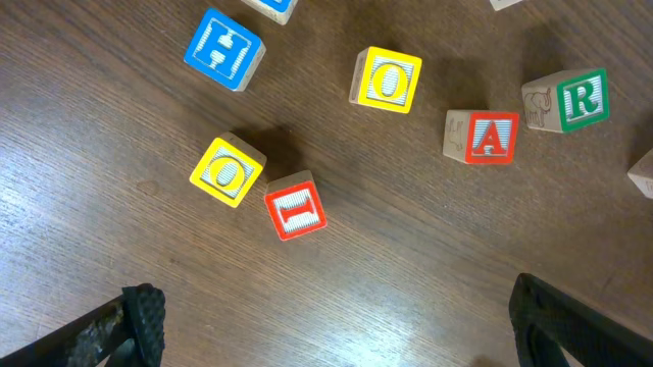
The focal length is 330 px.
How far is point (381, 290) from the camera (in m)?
0.245
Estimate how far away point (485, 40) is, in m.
0.206
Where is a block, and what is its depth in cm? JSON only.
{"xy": [386, 71], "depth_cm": 17.7}
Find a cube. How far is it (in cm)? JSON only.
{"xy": [565, 97], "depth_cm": 18.8}
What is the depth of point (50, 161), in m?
0.201
